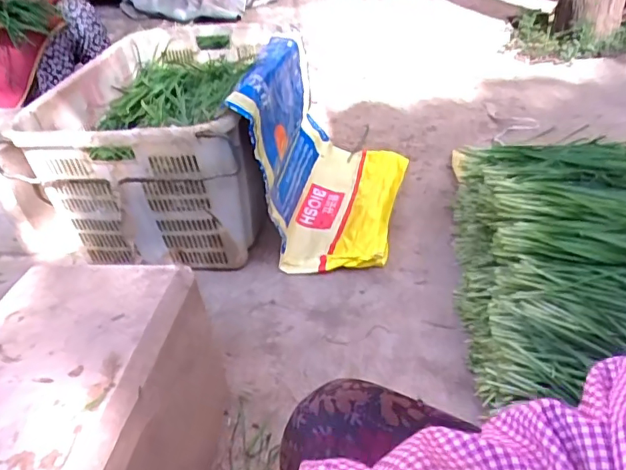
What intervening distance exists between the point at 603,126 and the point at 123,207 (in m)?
1.326

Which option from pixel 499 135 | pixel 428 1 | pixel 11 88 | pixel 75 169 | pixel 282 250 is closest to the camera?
pixel 75 169

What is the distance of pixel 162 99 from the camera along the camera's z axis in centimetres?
119.3

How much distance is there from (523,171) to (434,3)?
1.529 meters

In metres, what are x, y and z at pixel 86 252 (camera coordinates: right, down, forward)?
(-0.528, 0.040, 1.216)

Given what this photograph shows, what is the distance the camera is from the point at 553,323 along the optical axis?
0.747m

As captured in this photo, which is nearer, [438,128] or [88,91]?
[88,91]

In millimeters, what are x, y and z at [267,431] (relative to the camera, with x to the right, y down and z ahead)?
(-74, 317, 844)

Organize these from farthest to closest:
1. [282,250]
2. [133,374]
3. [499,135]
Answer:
[499,135] → [282,250] → [133,374]

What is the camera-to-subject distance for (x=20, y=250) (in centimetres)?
126.2

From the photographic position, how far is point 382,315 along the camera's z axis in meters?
1.033

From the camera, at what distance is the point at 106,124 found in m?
1.182

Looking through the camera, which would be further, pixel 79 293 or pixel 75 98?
pixel 75 98

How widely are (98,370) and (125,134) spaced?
0.466 metres

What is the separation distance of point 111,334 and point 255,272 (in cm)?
53.8

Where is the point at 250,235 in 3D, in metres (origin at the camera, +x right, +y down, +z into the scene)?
(-0.133, 0.001, 1.108)

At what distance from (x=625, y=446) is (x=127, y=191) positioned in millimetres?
915

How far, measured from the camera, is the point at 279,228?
1.103m

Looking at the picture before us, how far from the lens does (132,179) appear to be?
3.217 feet

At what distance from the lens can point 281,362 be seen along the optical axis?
953 mm

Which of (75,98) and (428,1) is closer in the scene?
(75,98)

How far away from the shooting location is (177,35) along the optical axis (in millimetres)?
1312

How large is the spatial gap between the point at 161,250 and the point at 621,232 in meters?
0.862
